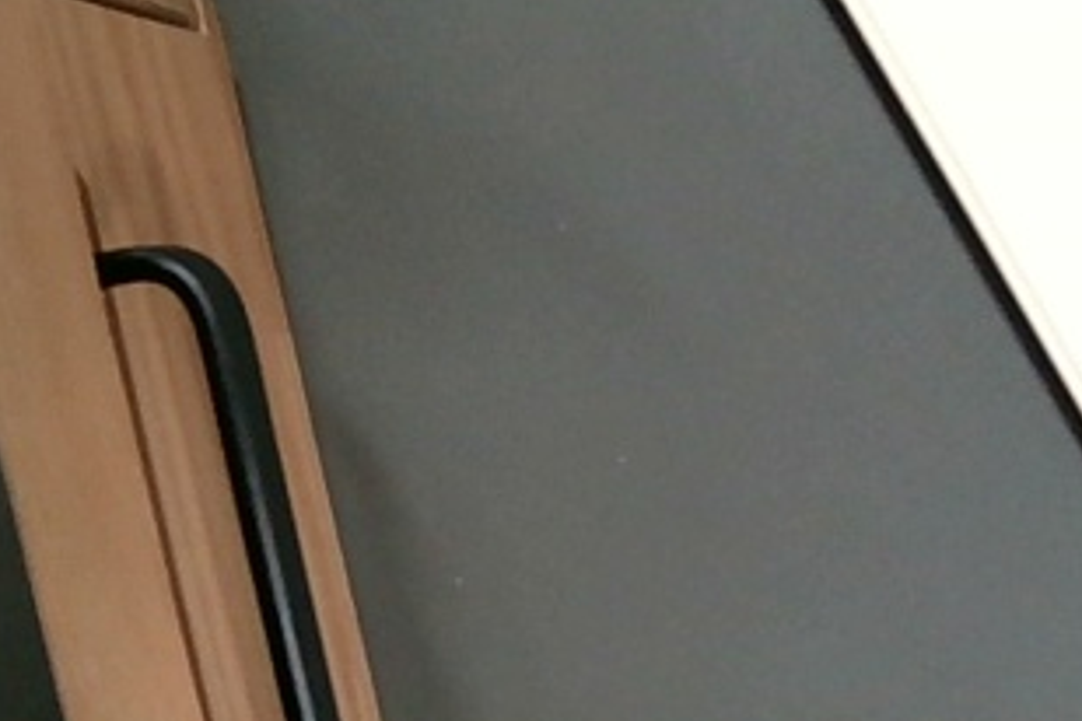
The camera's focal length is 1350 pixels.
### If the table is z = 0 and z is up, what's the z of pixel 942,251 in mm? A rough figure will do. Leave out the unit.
0

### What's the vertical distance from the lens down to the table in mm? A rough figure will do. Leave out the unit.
379

